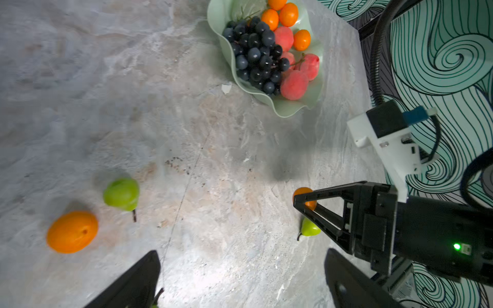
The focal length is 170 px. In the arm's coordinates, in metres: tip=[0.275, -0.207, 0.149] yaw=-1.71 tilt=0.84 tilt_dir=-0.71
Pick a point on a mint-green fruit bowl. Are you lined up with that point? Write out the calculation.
Mint-green fruit bowl: at (223, 10)
Going straight down, the gripper lands at: (181, 225)
Offset right in the image ≈ 0.027 m
Offset up in the image ≈ 0.269 m
Image right, in the arm's axes = (cos(yaw), sin(yaw)) = (cos(-1.71), sin(-1.71)) = (-0.139, -0.990)
Image up, in the arm's axes = (-sin(yaw), cos(yaw)) = (0.990, -0.139)
Move = offset right × image right + offset up × image up = 0.027 × (-0.139, -0.990) + 0.269 × (0.990, -0.139) = (0.263, -0.064) m
New position = tip + move = (0.275, -0.207) + (0.263, -0.064) = (0.538, -0.271) m
Length of the move = √(0.263² + (-0.064)²) = 0.271 m
Lined up (within 0.02 m)? 0.271 ≥ 0.02, so no
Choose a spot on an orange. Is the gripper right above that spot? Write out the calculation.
Orange: at (72, 231)
Going straight down, the gripper lands at: (181, 225)
Offset right in the image ≈ -0.093 m
Offset up in the image ≈ 0.006 m (as if seen from straight overhead; perspective puts the point's pixel below the landing spot)
Image right, in the arm's axes = (cos(yaw), sin(yaw)) = (cos(-1.71), sin(-1.71)) = (-0.139, -0.990)
Image up, in the arm's axes = (-sin(yaw), cos(yaw)) = (0.990, -0.139)
Move = offset right × image right + offset up × image up = -0.093 × (-0.139, -0.990) + 0.006 × (0.990, -0.139) = (0.019, 0.091) m
New position = tip + move = (0.275, -0.207) + (0.019, 0.091) = (0.294, -0.116) m
Length of the move = √(0.019² + 0.091²) = 0.093 m
Lined up (within 0.02 m)? 0.093 ≥ 0.02, so no
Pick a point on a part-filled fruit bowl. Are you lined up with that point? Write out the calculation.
Part-filled fruit bowl: at (273, 51)
Going straight down, the gripper lands at: (181, 225)
Offset right in the image ≈ 0.103 m
Offset up in the image ≈ 0.232 m
Image right, in the arm's axes = (cos(yaw), sin(yaw)) = (cos(-1.71), sin(-1.71)) = (-0.139, -0.990)
Image up, in the arm's axes = (-sin(yaw), cos(yaw)) = (0.990, -0.139)
Move = offset right × image right + offset up × image up = 0.103 × (-0.139, -0.990) + 0.232 × (0.990, -0.139) = (0.215, -0.134) m
New position = tip + move = (0.275, -0.207) + (0.215, -0.134) = (0.490, -0.341) m
Length of the move = √(0.215² + (-0.134)²) = 0.253 m
Lined up (within 0.02 m)? 0.253 ≥ 0.02, so no
